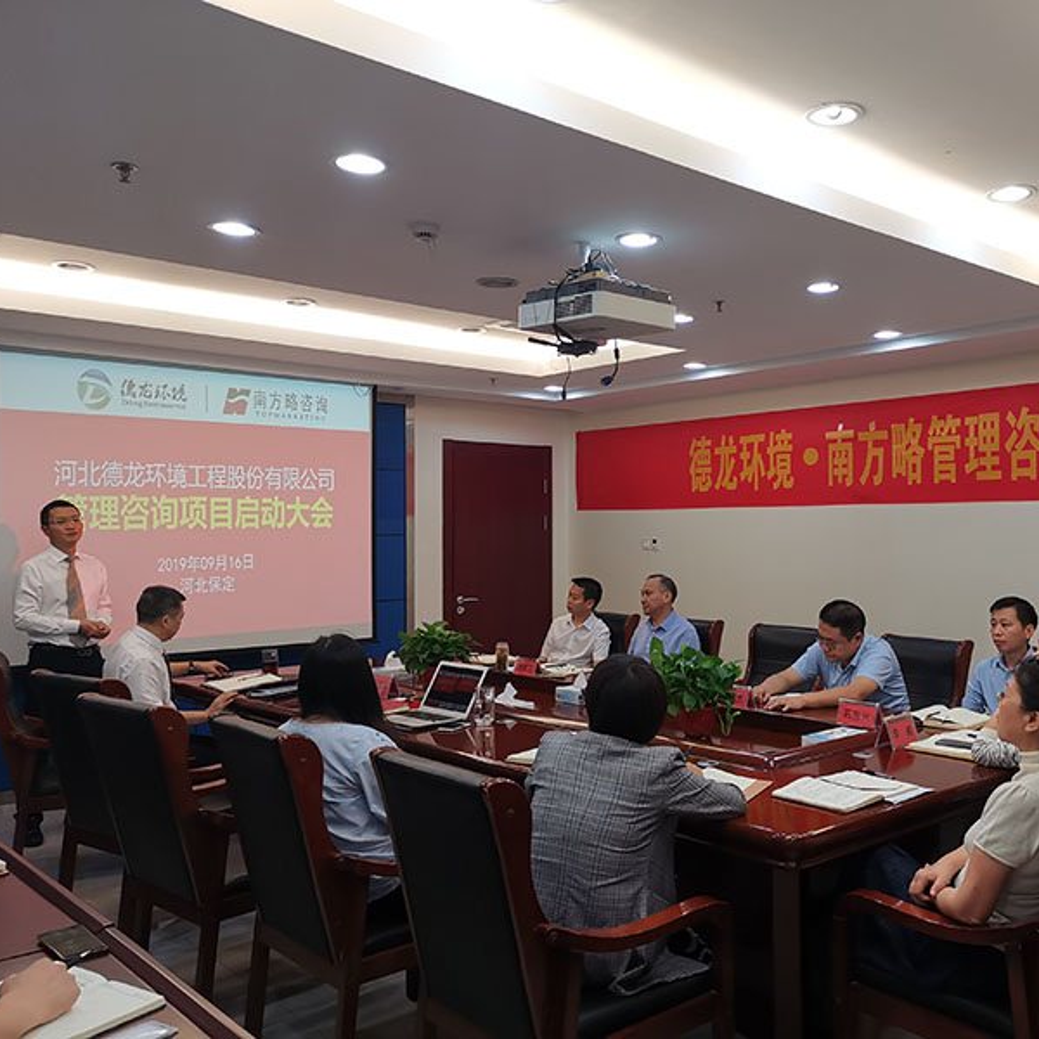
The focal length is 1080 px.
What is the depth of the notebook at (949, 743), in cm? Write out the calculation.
Endpoints: (907, 747), (972, 753)
Physical size: about 23.4 cm
Size in pixels = sqrt((972 - 907)^2 + (753 - 747)^2) = 65 px
Distance from the camera = focal length * physical size / size in pixels = 1080 * 23.4 / 65 = 388.8 cm
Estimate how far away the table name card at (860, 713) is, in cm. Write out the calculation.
Endpoints: (837, 711), (880, 717)
Physical size: about 18.4 cm
Size in pixels = sqrt((880 - 837)^2 + (717 - 711)^2) = 43 px
Distance from the camera = focal length * physical size / size in pixels = 1080 * 18.4 / 43 = 462.1 cm
